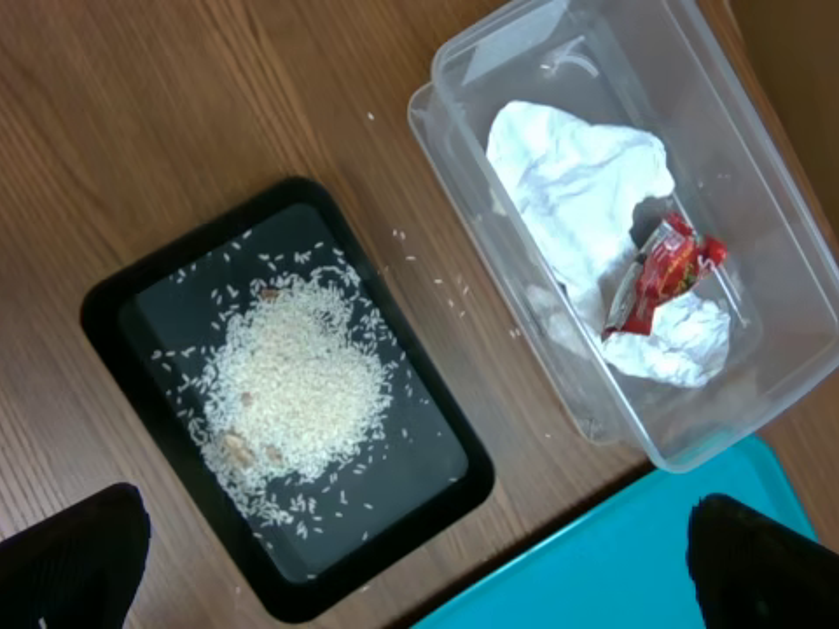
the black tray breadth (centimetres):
20
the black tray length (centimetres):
29
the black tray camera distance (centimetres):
41
